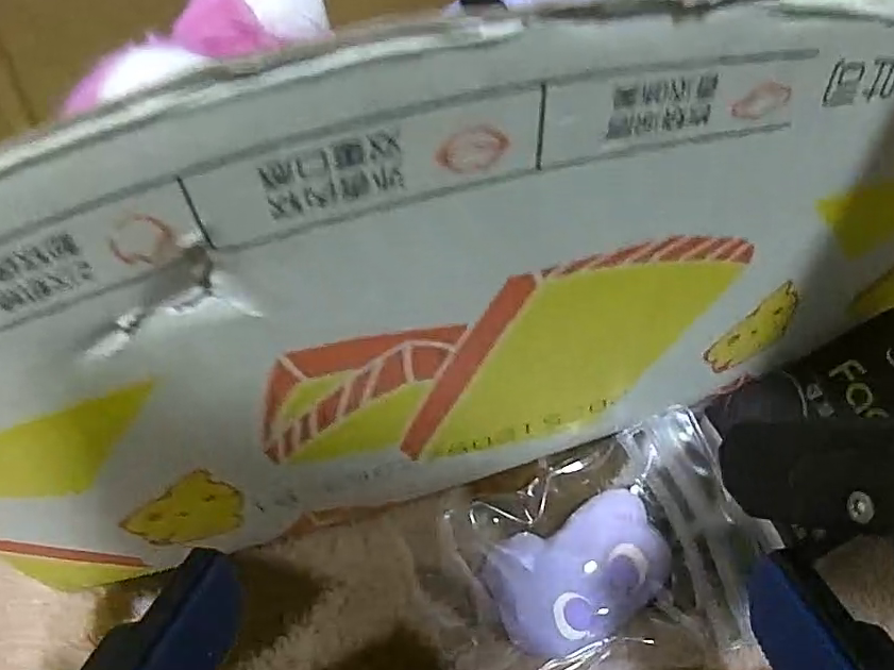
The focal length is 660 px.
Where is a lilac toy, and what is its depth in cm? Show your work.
Location: (573, 588)
Endpoints: (501, 617), (661, 536)
Size in pixels = sqrt((661 - 501)^2 + (617 - 536)^2) = 179 px
Real size ≈ 3.9 cm
Distance from the camera = focal length * real size / size in pixels = 660 * 3.9 / 179 = 14.4 cm
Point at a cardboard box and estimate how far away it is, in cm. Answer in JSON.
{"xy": [402, 256], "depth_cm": 8.3}
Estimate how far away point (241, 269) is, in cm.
7.5
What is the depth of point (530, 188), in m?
0.08
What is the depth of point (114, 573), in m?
0.13
